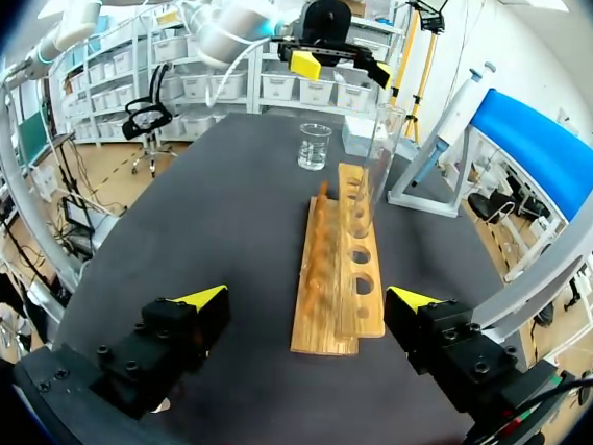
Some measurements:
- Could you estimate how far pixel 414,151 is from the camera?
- 522 millimeters
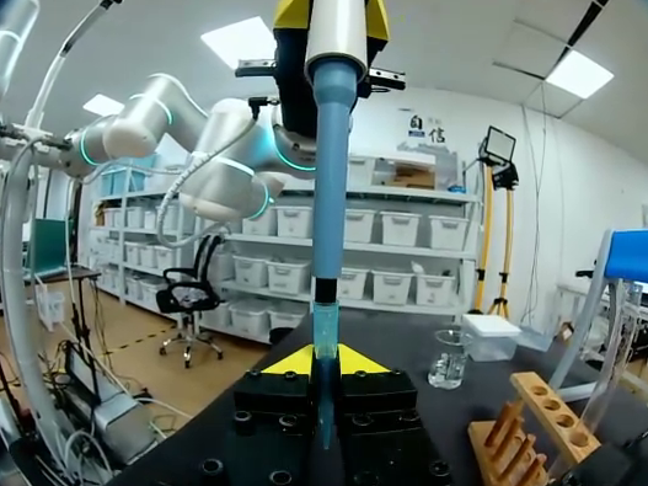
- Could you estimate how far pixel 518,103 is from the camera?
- 1935 millimeters
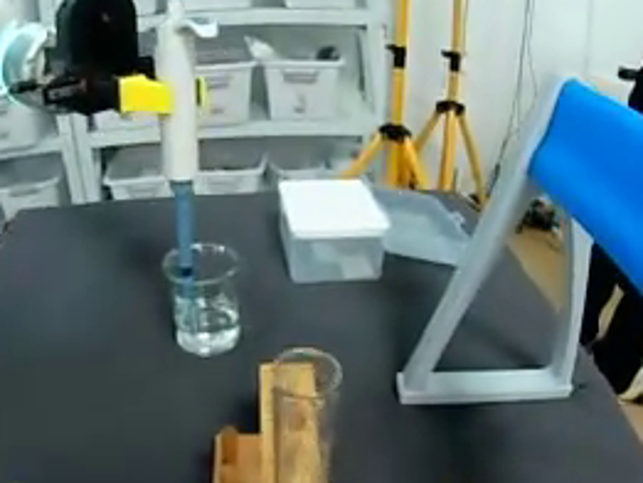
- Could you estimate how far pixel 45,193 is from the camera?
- 1866 millimeters
